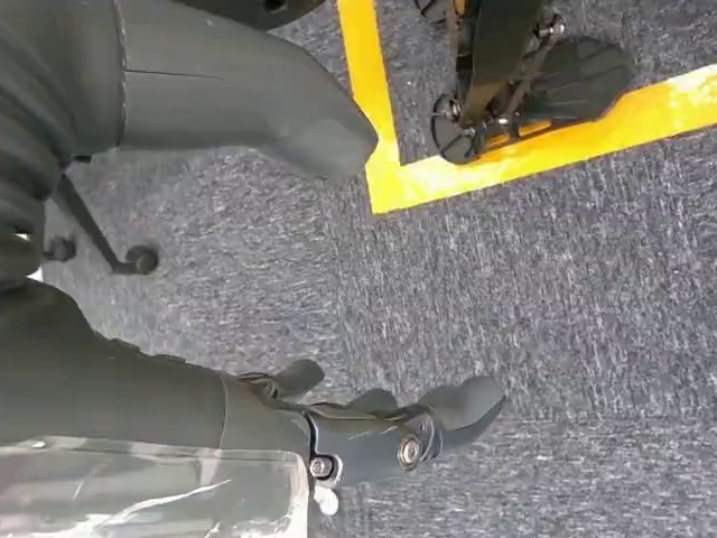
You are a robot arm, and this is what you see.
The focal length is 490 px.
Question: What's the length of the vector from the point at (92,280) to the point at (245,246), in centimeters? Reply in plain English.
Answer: The estimated distance from the point at (245,246) to the point at (92,280) is 57.1 cm.

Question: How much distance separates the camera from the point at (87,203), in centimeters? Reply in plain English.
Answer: The range from the camera to the point at (87,203) is 126.0 cm.

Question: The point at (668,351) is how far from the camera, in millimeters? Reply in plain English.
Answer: Along the camera's viewing axis, the point at (668,351) is 557 mm out.

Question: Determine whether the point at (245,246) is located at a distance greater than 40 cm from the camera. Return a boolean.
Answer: True

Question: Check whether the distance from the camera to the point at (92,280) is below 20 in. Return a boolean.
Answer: False

